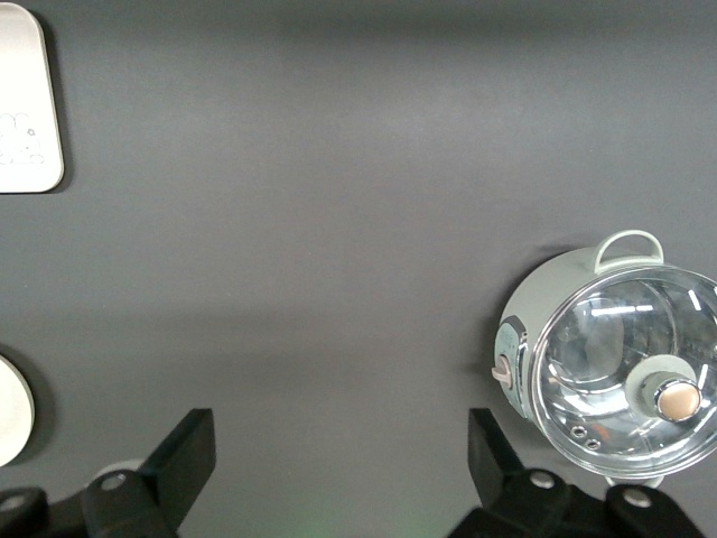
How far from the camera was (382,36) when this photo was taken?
1.705ft

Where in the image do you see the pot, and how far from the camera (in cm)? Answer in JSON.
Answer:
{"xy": [611, 358], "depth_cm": 53.8}

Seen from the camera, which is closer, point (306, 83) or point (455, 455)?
point (306, 83)

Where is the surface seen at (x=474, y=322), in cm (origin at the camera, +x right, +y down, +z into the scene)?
(15.3, 7.0, 58.7)

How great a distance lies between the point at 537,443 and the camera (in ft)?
2.041

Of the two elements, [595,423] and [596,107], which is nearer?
[595,423]

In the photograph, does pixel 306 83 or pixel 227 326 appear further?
pixel 227 326

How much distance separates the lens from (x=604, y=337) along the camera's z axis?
533mm

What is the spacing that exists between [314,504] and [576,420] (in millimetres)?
395

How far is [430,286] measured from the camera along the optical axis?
1.896ft

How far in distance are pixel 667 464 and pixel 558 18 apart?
1.734ft

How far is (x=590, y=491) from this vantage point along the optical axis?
63.8cm

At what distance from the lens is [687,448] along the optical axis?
1.561 ft

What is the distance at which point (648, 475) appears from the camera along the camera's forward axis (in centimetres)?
47.7

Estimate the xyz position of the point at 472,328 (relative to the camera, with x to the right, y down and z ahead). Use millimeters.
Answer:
(150, 79, 589)

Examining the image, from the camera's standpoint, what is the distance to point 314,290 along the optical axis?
581 mm

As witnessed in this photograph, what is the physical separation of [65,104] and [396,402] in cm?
58.2

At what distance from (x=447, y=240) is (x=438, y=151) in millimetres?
113
